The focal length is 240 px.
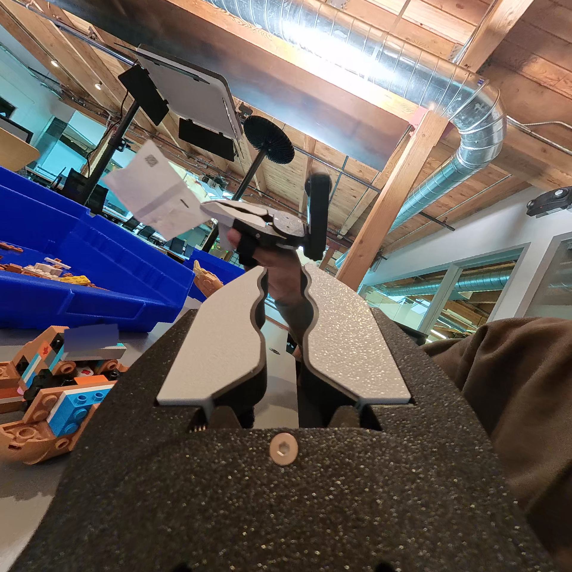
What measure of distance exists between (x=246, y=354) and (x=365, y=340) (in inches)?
1.55

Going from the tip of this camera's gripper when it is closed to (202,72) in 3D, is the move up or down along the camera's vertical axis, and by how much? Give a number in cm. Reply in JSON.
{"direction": "up", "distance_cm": 52.6}

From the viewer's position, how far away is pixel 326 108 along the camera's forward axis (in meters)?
2.17

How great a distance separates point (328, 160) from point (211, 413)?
4.68m

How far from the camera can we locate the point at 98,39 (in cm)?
383.1

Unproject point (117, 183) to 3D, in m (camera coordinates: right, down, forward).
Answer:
(-0.211, -0.127, 0.300)

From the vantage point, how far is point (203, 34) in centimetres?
232.7

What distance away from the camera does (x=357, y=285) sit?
1.84 m

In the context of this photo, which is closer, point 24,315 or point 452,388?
point 452,388

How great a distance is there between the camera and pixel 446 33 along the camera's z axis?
1.91m

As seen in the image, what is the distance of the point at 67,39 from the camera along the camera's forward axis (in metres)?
4.27

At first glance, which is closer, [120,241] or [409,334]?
[120,241]

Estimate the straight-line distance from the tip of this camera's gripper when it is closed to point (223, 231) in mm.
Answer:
215

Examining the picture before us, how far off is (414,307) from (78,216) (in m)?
4.22

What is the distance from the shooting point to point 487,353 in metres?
0.30

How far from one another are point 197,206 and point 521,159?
9.024 feet

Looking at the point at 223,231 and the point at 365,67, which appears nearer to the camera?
the point at 223,231

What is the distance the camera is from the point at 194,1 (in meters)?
2.13

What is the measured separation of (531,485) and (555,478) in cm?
1.9

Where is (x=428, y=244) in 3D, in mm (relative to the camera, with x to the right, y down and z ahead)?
(2361, -683, 3974)

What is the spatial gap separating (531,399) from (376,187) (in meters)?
3.88

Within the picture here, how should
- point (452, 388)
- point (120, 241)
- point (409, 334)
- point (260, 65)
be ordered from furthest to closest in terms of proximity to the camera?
point (260, 65) → point (409, 334) → point (120, 241) → point (452, 388)

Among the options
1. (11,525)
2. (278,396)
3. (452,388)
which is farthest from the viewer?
(278,396)

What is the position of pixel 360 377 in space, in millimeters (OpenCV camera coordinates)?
(21, 26, 68)

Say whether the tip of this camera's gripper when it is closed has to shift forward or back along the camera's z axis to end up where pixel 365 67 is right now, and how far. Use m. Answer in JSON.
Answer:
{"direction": "forward", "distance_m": 1.497}

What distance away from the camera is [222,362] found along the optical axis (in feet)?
0.24

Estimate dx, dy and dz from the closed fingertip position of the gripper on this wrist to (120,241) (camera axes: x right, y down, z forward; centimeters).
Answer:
(-27.5, -6.5, 25.5)
